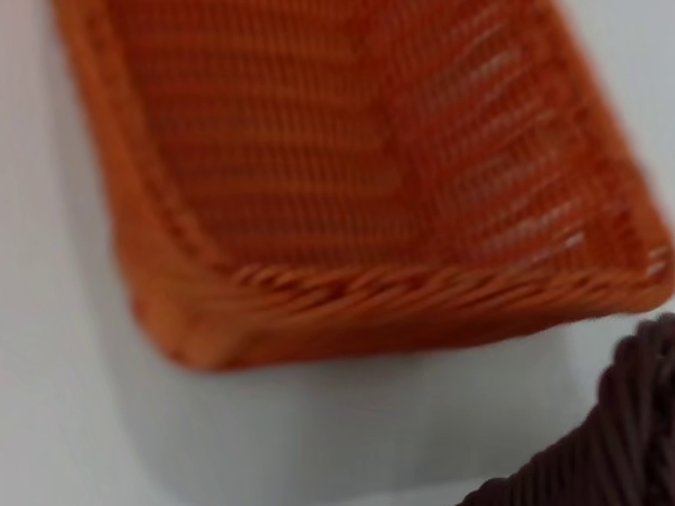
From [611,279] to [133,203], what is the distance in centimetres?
16.3

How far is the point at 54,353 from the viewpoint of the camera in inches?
11.55

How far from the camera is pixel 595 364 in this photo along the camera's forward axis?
1.349 feet

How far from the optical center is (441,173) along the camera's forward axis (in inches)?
15.72

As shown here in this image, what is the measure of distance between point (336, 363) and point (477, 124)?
0.126 meters

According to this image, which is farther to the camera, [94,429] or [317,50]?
[317,50]

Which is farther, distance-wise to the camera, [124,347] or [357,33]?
[357,33]

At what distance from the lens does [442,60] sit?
0.411 metres

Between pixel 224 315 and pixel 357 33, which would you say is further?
pixel 357 33

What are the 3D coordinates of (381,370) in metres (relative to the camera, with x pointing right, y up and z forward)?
(0.017, -0.046, 0.353)

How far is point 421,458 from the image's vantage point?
341 mm

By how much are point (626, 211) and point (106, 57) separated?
197 mm

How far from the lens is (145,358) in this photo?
0.308m

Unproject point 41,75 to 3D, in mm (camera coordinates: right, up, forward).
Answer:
(-112, 67, 348)

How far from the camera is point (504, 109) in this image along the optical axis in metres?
0.388

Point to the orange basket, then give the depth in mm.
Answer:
[351,136], 400 mm

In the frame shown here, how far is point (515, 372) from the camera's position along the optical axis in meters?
0.386

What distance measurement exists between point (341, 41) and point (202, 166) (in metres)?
0.113
